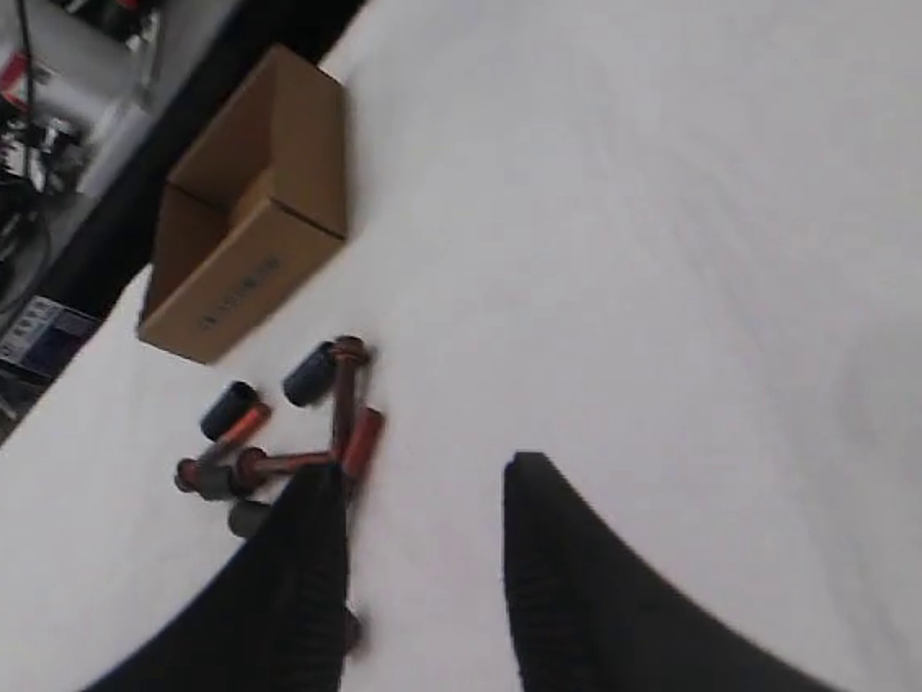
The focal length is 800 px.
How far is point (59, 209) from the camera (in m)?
0.817
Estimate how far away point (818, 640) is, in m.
0.188
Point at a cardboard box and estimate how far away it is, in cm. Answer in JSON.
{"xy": [234, 195], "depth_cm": 59.5}
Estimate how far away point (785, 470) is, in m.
0.212
